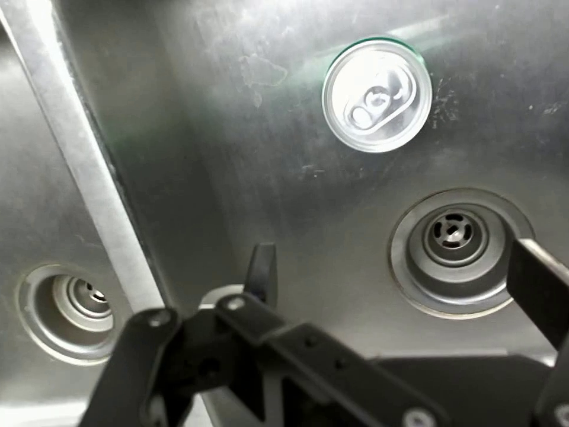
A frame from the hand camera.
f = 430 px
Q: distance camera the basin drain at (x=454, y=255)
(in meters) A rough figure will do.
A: Roughly 0.34 meters from the viewpoint.
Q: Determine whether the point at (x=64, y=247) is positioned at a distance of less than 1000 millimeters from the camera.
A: yes
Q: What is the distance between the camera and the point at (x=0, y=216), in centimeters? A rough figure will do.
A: Roughly 40 centimeters.
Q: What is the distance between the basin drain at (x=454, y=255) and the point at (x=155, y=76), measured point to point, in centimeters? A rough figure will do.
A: Looks like 26 centimeters.
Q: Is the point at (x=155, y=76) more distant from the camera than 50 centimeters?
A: no
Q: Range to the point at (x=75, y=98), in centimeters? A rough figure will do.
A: Depth: 21 centimeters.
